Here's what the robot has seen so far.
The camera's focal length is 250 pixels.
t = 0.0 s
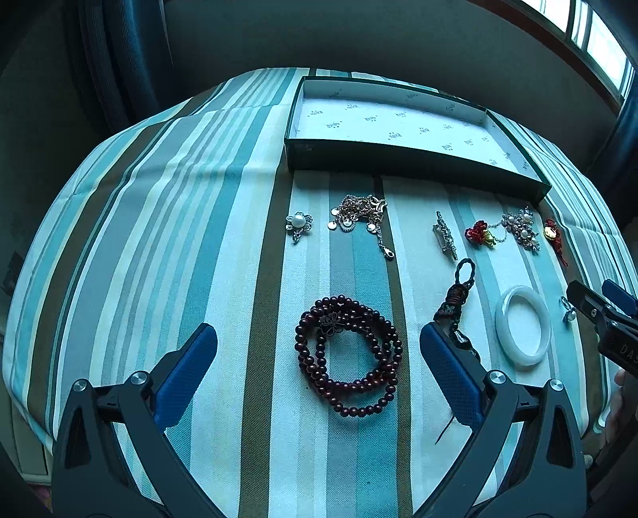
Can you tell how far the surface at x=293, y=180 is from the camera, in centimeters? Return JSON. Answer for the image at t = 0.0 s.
{"value_cm": 21.7}

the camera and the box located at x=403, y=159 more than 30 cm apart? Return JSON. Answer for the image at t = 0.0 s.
{"value": false}

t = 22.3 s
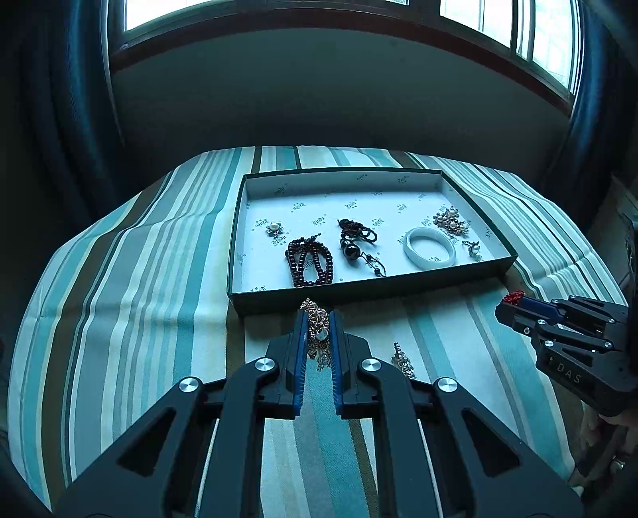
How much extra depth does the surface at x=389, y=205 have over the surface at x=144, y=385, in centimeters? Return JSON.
{"value_cm": 19.0}

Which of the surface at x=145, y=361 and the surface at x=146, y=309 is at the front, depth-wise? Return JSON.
{"value": "surface at x=145, y=361"}

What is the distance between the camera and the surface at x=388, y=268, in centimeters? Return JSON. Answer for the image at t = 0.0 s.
{"value_cm": 17.3}

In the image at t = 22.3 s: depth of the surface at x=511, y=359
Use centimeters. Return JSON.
{"value_cm": 18.0}

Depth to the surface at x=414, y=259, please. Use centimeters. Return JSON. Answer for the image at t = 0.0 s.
{"value_cm": 17.8}

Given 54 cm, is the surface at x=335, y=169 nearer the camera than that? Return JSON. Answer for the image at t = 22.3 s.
{"value": true}

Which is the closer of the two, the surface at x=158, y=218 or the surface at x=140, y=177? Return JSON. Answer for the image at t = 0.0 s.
{"value": "surface at x=158, y=218"}

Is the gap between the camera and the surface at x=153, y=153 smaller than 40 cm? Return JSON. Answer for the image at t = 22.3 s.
{"value": false}

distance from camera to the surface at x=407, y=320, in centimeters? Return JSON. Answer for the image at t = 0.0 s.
{"value_cm": 15.2}

